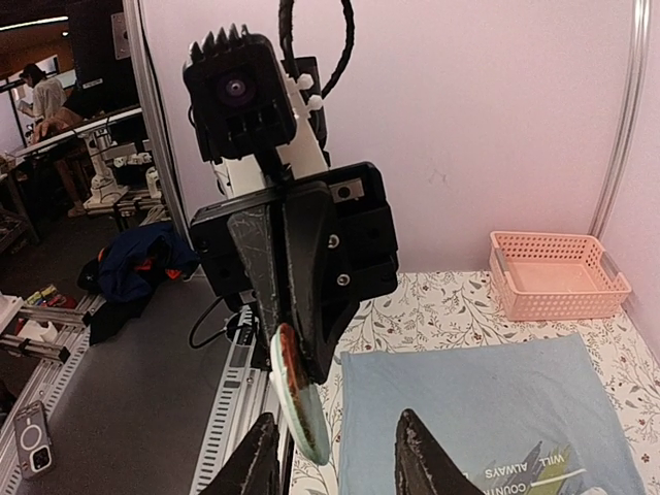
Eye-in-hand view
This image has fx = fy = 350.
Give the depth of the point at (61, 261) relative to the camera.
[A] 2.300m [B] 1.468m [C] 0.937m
A

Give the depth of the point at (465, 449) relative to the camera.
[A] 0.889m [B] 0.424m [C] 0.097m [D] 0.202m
B

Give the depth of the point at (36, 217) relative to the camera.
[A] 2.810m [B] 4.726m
A

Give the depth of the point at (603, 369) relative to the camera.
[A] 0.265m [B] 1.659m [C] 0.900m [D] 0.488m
D

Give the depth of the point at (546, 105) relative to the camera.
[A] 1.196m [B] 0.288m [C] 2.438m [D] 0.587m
D

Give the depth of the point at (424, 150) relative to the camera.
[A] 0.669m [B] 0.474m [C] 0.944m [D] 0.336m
A

